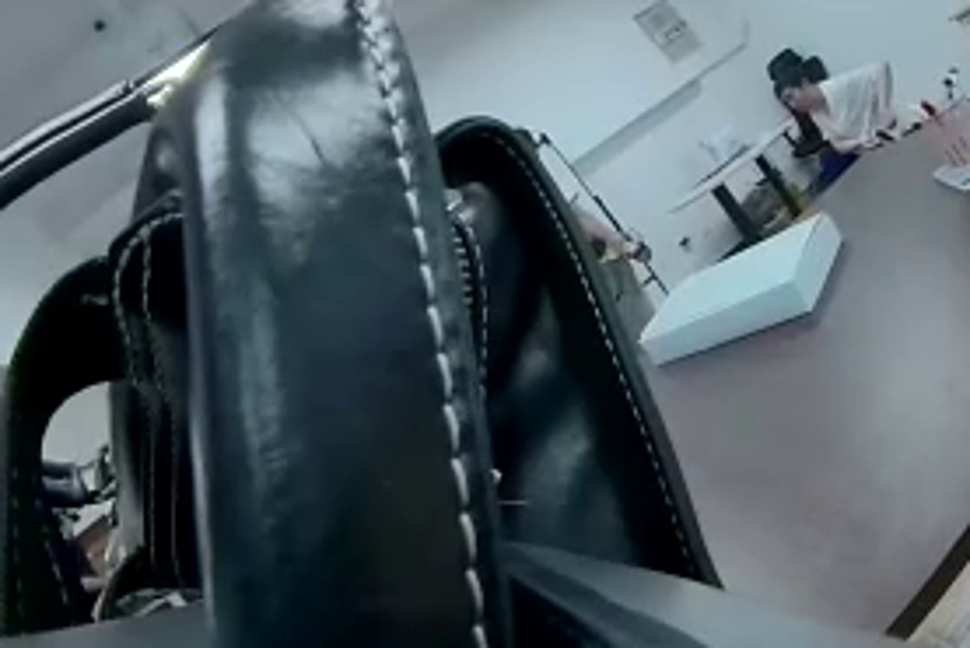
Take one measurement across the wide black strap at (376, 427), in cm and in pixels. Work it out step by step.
Actual size ≈ 5.1 cm
Edges: (199, 453), (480, 413)
Size in pixels = sqrt((480 - 199)^2 + (453 - 413)^2) = 284 px
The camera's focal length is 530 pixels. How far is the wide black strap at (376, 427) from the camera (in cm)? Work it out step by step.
Depth = focal length * actual size / size in pixels = 530 * 5.1 / 284 = 9.5 cm
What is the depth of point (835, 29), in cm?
359.3
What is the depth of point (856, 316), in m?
0.565
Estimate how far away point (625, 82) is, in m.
4.176
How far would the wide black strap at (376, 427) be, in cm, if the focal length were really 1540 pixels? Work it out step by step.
Depth = focal length * actual size / size in pixels = 1540 * 5.1 / 284 = 27.7 cm
